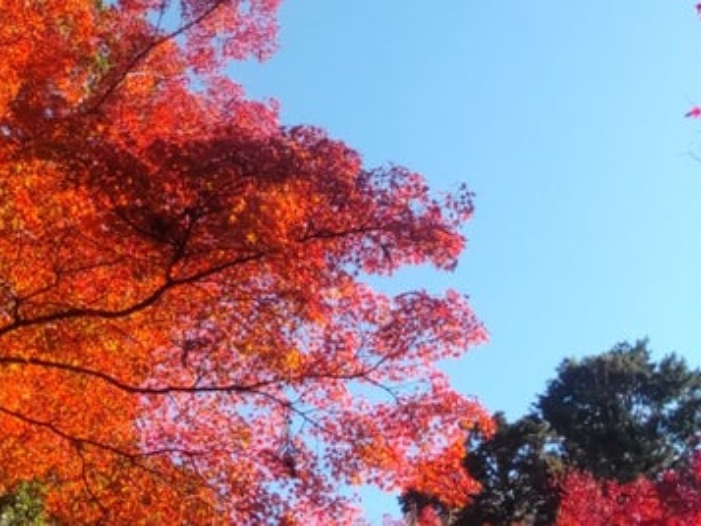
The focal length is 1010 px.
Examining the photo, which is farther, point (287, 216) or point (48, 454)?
point (48, 454)

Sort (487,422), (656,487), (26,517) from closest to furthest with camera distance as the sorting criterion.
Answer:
1. (487,422)
2. (26,517)
3. (656,487)

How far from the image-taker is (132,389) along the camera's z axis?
775 centimetres

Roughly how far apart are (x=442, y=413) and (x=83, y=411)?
305 centimetres

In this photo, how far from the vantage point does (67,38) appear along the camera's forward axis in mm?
11143

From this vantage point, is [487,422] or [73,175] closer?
[73,175]

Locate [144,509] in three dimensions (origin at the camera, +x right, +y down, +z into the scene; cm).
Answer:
(-175, 209, 848)

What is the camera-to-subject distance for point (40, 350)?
7.61m

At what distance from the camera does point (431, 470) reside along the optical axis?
336 inches

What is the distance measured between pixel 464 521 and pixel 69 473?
22980 millimetres

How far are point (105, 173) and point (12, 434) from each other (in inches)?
122

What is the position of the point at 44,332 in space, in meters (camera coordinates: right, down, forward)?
(-2.32, 0.53, 7.53)

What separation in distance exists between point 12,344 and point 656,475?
29.6 metres

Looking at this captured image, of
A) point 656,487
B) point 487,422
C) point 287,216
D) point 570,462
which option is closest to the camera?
point 287,216

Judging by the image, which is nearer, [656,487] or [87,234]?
[87,234]

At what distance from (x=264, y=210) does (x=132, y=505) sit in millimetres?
3224

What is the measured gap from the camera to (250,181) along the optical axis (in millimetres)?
7005

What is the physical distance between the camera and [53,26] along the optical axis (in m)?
10.8

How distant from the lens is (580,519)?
2466cm

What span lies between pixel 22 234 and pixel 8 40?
271 centimetres

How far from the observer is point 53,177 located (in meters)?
7.21

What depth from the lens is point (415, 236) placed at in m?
7.66

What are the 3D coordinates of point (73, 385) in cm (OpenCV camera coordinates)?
(-234, 104, 842)
